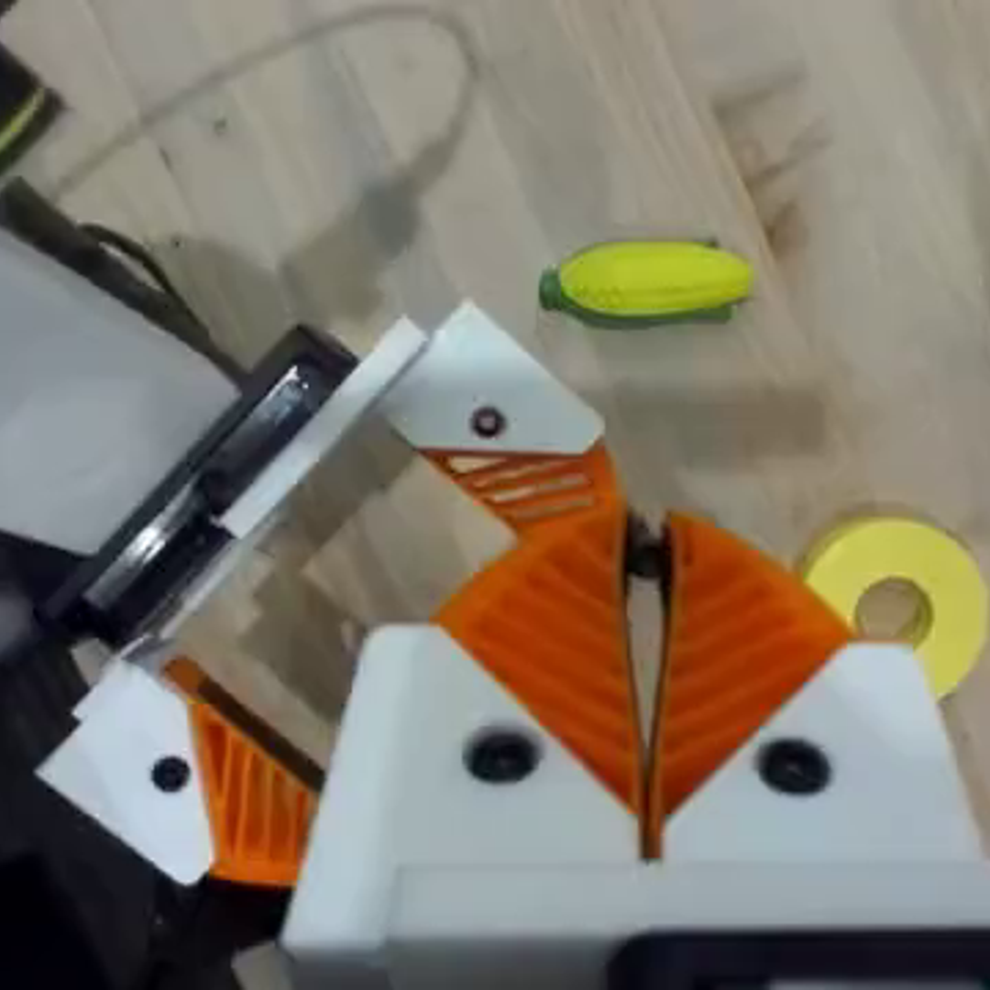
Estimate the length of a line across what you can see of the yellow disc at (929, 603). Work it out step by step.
Actual size ~ 8.8 cm
Endpoints: (837, 528), (984, 648)
Apparent size = sqrt((984 - 837)**2 + (648 - 528)**2) = 190 px
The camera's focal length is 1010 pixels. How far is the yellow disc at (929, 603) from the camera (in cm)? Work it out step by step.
Depth = focal length * actual size / apparent size = 1010 * 8.8 / 190 = 46.8 cm
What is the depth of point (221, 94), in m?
0.429
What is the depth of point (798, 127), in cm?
44.7
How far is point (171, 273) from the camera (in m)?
0.435
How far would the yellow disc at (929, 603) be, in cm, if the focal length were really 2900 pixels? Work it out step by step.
Depth = focal length * actual size / apparent size = 2900 * 8.8 / 190 = 134.3 cm
